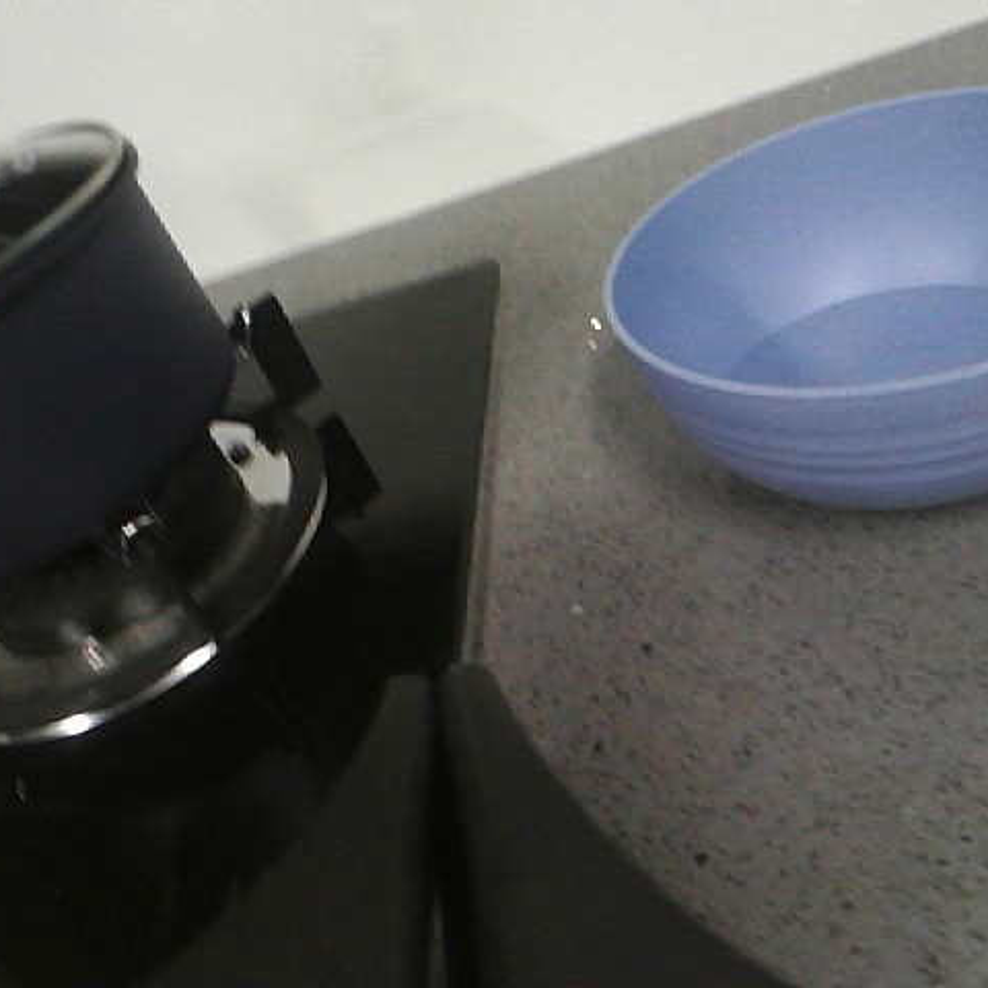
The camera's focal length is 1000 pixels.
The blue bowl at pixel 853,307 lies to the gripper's right.
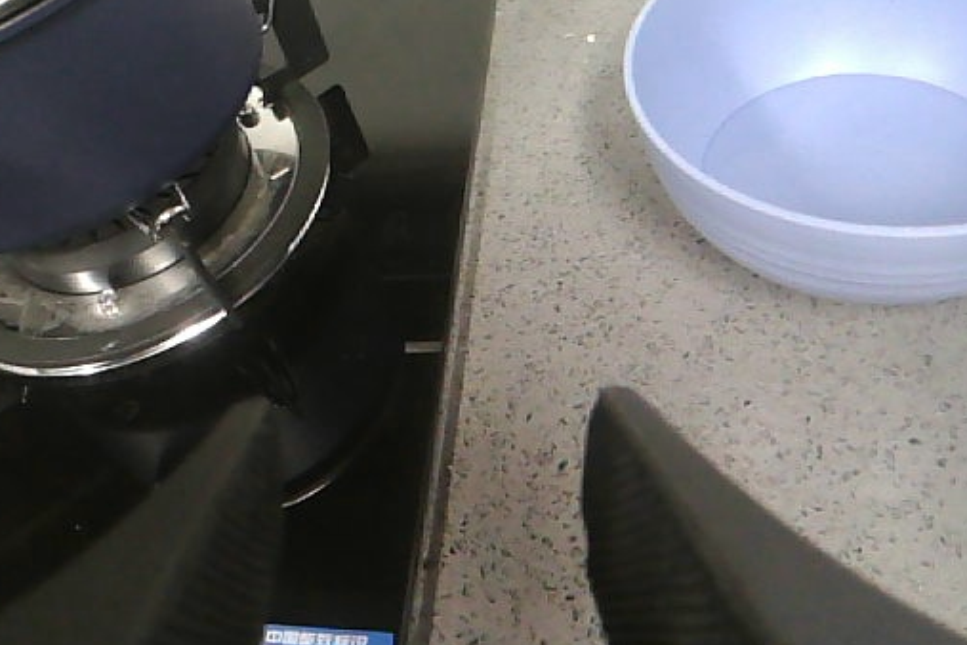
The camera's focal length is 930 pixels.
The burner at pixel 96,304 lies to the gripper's left.
